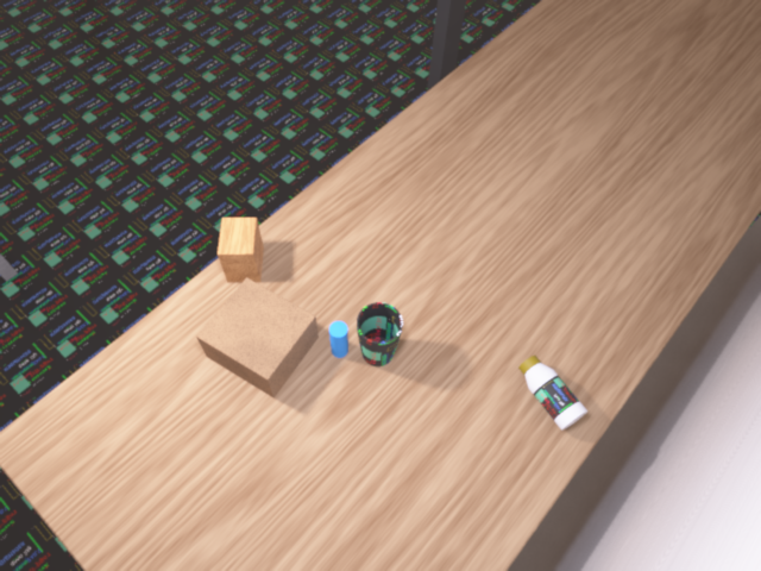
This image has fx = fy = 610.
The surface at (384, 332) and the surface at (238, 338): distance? Approximately 20 cm.
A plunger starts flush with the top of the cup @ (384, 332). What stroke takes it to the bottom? Approximately 9 cm.
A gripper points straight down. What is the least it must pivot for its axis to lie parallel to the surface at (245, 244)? Approximately 90°.
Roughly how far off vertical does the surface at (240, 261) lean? Approximately 0°.
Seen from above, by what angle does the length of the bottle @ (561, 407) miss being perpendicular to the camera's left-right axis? Approximately 35°.
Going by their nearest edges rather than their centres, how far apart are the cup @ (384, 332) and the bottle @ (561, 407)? Approximately 17 cm.
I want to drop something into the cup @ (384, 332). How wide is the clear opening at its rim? Approximately 6 cm.
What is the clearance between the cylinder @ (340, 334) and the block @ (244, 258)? Approximately 15 cm.
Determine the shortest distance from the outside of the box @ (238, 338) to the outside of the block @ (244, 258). Approximately 3 cm.
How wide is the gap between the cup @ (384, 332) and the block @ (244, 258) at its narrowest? Approximately 18 cm.
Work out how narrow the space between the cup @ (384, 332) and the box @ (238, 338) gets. Approximately 6 cm.
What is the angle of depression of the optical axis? Approximately 59°.
